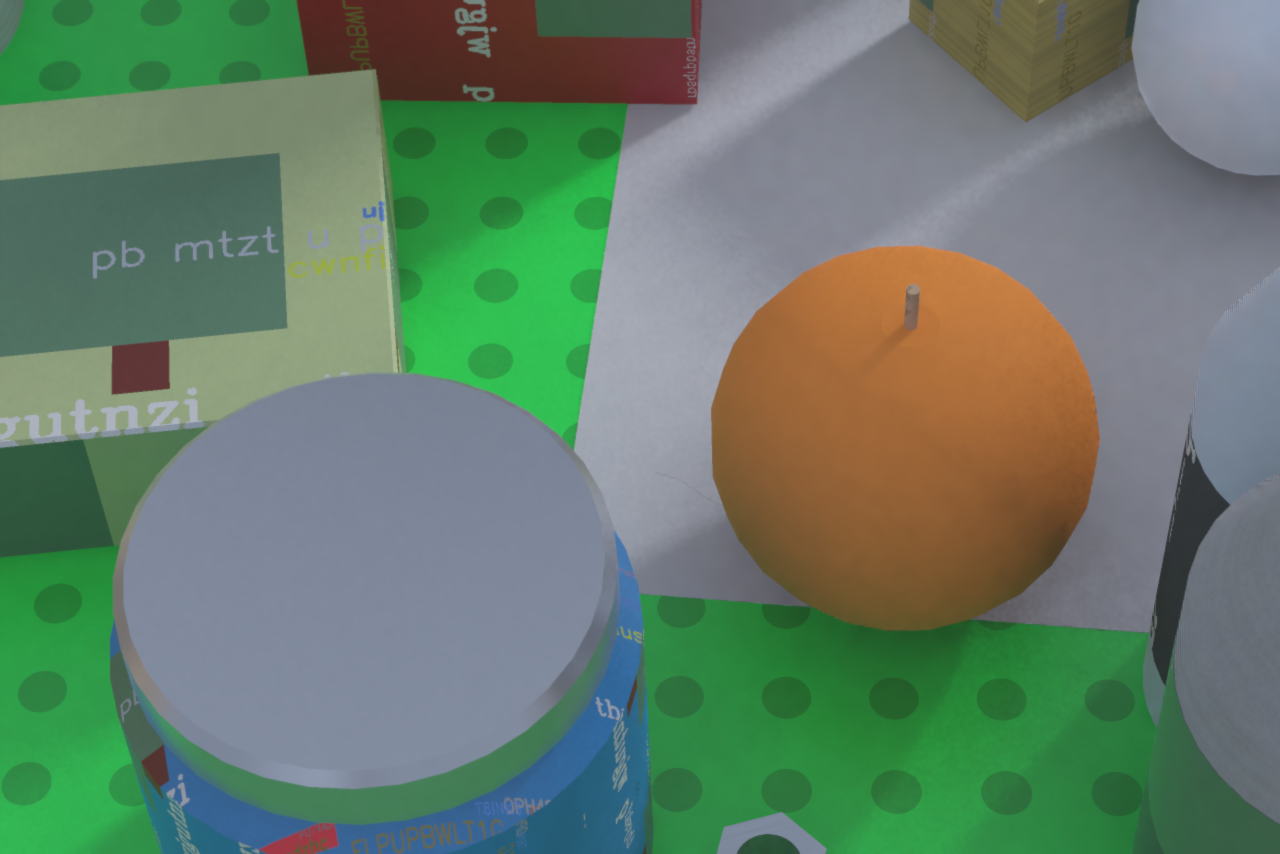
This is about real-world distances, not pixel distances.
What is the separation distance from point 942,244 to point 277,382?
153mm

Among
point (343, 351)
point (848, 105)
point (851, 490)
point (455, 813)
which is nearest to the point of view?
point (455, 813)

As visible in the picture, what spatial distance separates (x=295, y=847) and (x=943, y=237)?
23.8cm

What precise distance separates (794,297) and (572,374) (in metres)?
0.082

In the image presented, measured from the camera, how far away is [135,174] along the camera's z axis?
2.032 feet

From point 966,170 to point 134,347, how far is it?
0.622 feet

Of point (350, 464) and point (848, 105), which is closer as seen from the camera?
point (350, 464)

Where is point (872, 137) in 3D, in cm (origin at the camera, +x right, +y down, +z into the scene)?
(5.2, -6.4, 67.0)

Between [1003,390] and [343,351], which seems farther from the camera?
[343,351]

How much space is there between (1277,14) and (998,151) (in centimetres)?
7.5

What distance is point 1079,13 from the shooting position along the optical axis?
654 mm

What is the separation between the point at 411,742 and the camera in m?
0.466

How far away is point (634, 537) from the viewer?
606 millimetres

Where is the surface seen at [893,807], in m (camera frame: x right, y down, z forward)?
(0.048, 0.071, 0.567)

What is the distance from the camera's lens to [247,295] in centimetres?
59.9

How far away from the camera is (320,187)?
616 mm

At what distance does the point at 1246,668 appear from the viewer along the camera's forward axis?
0.446 meters

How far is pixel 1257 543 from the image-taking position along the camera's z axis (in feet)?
1.475

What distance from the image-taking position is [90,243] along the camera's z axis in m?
0.608

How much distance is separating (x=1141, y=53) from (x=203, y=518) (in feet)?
0.815

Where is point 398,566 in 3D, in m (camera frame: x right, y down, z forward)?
(-0.039, 0.022, 0.486)

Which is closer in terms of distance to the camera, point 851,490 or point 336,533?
point 336,533

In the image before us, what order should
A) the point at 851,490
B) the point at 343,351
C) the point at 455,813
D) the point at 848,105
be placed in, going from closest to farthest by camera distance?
1. the point at 455,813
2. the point at 851,490
3. the point at 343,351
4. the point at 848,105
